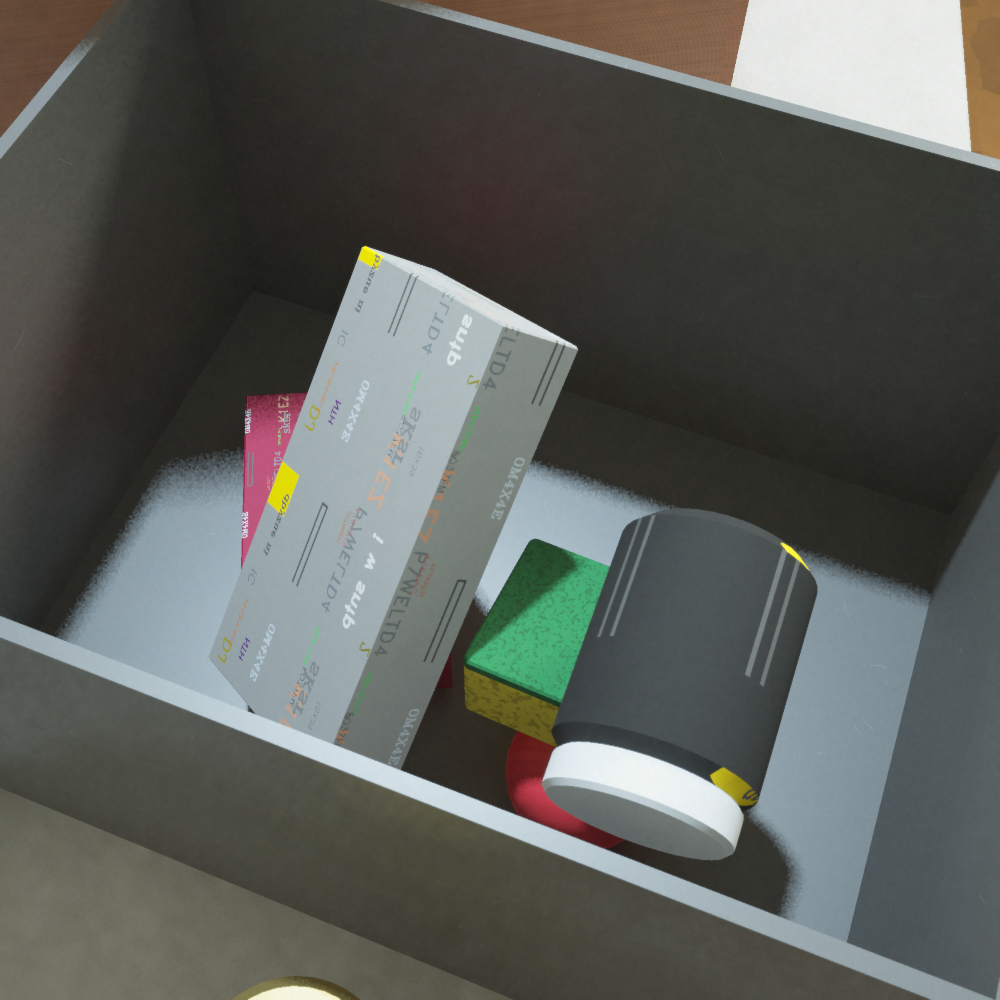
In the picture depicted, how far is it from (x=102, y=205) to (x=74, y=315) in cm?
4.8

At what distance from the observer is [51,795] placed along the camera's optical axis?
546mm

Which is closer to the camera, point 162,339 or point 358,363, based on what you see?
point 358,363

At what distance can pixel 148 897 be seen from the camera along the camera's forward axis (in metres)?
0.553

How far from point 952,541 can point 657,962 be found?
304 millimetres

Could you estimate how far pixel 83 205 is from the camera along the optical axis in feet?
1.747

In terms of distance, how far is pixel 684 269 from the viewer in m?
0.580

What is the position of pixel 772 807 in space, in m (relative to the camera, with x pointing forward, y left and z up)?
(0.574, -0.120, -0.135)

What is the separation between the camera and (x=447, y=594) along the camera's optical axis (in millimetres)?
474

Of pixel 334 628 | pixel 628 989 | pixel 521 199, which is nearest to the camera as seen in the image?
pixel 628 989

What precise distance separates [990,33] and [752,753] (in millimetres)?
2055

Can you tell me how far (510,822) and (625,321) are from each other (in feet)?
1.081

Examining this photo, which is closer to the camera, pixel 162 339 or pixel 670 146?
pixel 670 146

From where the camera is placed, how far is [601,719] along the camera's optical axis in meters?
0.417

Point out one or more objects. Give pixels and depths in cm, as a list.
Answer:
- jar (681, 682): 41.5 cm

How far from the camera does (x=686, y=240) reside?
564mm

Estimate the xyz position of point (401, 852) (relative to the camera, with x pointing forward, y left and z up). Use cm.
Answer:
(40.5, 3.1, -10.9)

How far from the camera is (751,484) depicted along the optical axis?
0.661m
